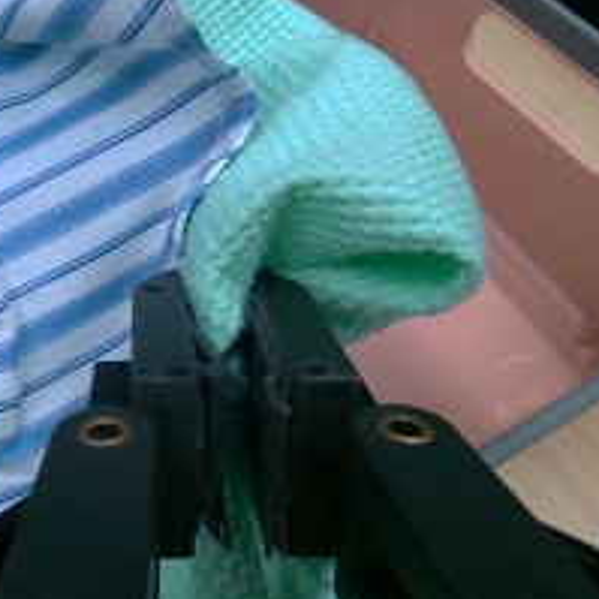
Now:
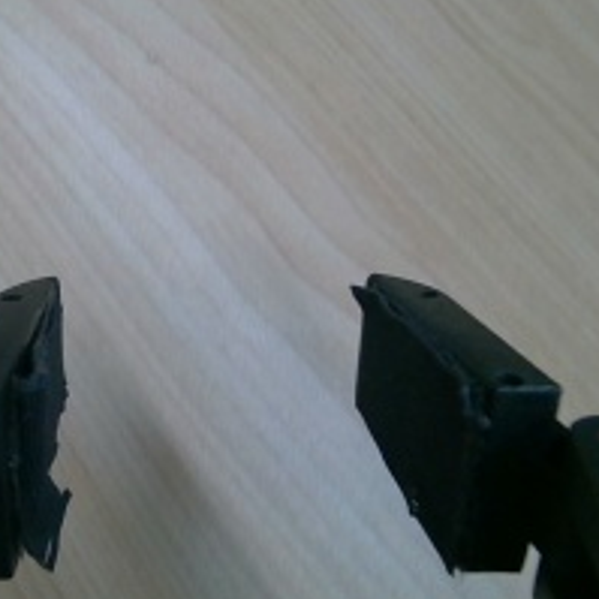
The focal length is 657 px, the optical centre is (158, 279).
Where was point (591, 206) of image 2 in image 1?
out of view
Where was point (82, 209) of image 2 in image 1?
out of view
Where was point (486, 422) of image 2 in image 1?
on the gripper
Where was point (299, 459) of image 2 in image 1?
out of view
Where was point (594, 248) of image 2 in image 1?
out of view
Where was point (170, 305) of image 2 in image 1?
out of view
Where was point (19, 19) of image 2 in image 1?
out of view
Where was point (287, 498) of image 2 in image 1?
out of view
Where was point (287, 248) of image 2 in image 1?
out of view
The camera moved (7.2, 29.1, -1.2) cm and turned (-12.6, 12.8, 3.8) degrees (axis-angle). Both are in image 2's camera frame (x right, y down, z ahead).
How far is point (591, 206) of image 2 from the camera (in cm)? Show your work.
Same point in image 1: out of view, so can't triangulate
Depth ≈ 19.6 cm
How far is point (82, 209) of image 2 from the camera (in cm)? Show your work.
Same point in image 1: out of view, so can't triangulate
Depth ≈ 16.1 cm
